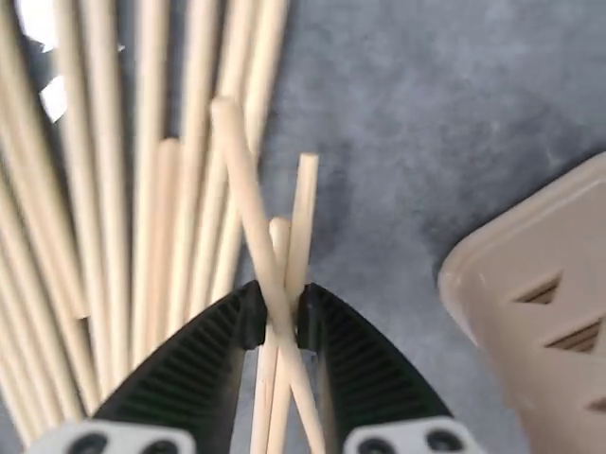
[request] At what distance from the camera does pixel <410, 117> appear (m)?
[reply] 0.114
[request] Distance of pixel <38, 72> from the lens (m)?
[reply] 0.109
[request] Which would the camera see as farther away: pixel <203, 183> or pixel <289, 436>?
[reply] pixel <289, 436>
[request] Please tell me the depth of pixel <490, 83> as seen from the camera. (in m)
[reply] 0.110
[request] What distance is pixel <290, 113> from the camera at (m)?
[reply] 0.114
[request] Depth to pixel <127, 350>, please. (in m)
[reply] 0.145
